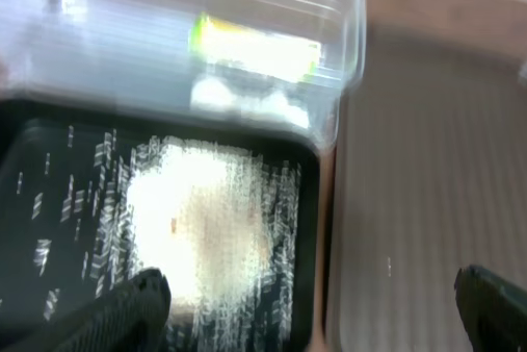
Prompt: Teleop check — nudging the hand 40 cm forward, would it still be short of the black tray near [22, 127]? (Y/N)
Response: N

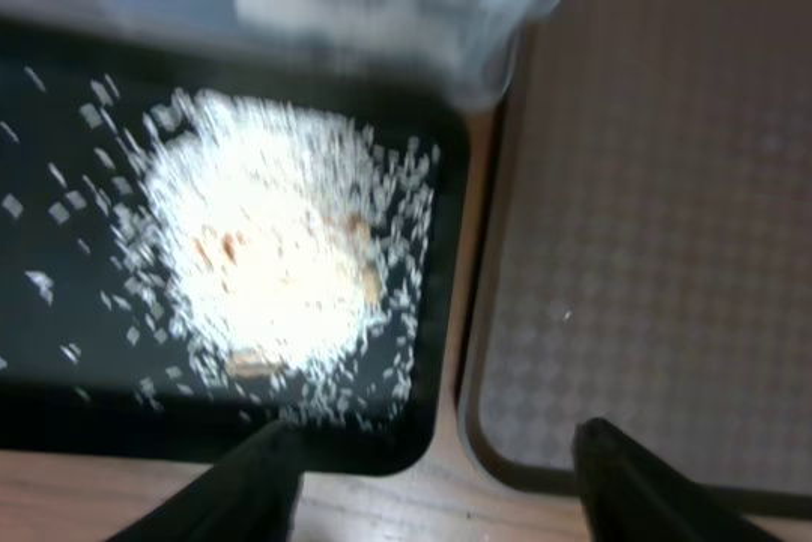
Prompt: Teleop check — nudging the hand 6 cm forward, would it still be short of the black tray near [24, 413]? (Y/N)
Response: Y

